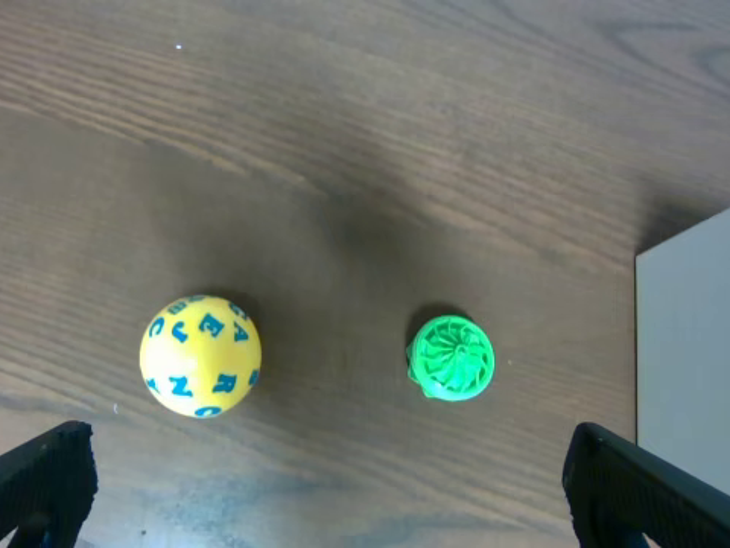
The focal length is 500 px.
To be level with the yellow lettered ball, the gripper must still advance 0.136 metres.
In the photo, the yellow lettered ball is found to the left of the gripper.
